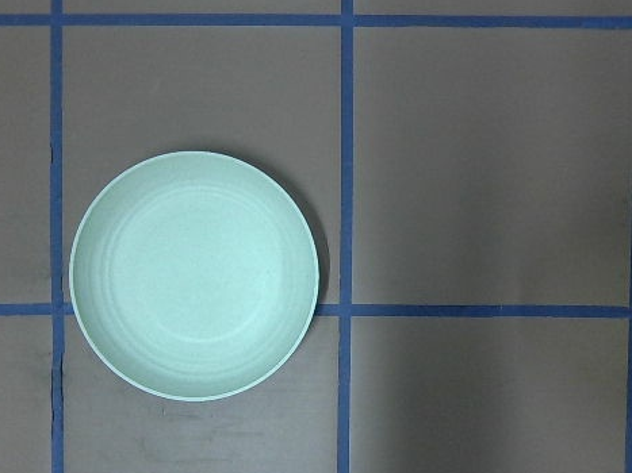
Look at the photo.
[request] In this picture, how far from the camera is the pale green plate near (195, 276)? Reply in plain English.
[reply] Looking through the camera, the pale green plate near (195, 276) is about 529 mm away.
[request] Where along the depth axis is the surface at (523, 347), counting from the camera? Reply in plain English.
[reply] The depth of the surface at (523, 347) is 513 mm.
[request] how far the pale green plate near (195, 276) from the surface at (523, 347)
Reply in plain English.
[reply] A string stretched from the pale green plate near (195, 276) to the surface at (523, 347) would measure 281 mm.
